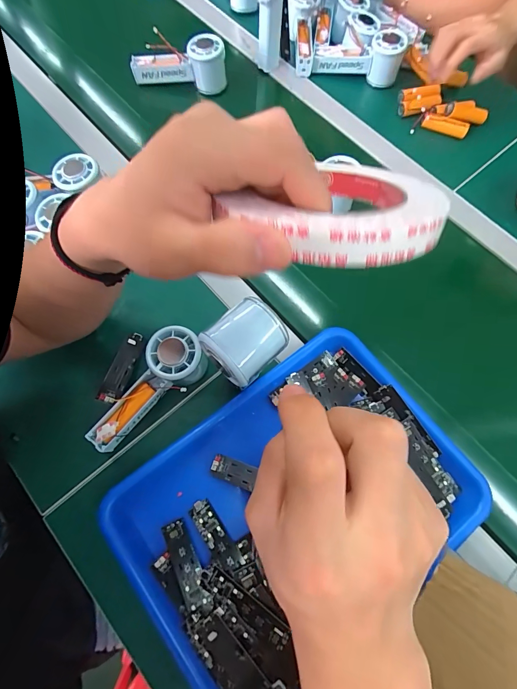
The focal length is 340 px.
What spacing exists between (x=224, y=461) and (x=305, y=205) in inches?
11.32

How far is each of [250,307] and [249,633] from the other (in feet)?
0.945

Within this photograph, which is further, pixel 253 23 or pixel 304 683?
pixel 253 23

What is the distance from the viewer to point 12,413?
374 mm

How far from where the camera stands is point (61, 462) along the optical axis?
374 mm

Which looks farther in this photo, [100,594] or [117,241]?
[100,594]

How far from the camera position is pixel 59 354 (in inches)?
15.46

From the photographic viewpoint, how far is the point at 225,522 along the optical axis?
0.346m

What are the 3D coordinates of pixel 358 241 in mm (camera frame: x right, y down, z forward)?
(40, -41, 134)

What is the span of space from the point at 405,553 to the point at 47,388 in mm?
395

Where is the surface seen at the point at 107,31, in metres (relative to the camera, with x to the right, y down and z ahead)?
(-0.618, -1.278, 1.378)

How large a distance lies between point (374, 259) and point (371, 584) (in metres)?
0.127

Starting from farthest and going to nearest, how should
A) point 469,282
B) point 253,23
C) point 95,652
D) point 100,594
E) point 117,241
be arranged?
point 469,282, point 253,23, point 95,652, point 100,594, point 117,241

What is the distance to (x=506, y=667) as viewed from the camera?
0.209 metres

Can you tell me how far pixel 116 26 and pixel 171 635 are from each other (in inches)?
75.91

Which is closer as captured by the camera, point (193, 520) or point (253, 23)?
point (193, 520)

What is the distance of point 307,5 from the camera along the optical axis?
1.908ft

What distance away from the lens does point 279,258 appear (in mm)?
133

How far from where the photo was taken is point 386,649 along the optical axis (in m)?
0.149

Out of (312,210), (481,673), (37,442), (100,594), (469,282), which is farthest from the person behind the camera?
(469,282)

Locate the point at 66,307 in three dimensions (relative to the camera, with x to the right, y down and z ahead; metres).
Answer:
(-0.171, -0.033, 0.300)

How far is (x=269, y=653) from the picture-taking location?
29.7 cm

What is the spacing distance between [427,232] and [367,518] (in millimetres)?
120
